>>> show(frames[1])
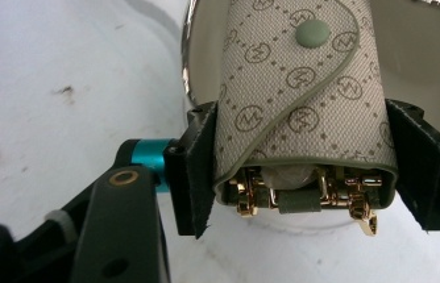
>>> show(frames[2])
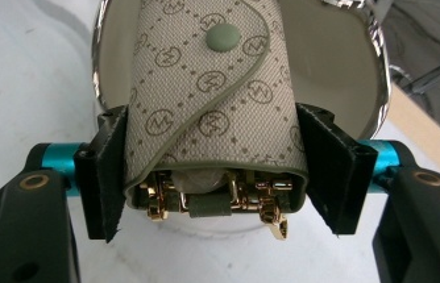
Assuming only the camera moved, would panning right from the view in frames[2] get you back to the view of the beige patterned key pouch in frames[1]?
no

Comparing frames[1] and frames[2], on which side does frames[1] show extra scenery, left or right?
left

